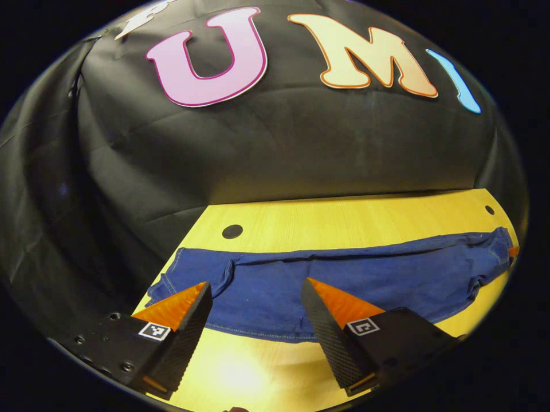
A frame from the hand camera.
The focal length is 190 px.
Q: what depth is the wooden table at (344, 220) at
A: 41.9 cm
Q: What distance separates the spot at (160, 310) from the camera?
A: 8.2 cm
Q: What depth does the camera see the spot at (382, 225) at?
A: 37.6 cm
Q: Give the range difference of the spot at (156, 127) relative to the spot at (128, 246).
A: -22.0 cm
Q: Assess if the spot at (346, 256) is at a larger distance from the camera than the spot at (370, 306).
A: yes
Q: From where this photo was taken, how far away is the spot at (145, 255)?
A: 67.3 cm
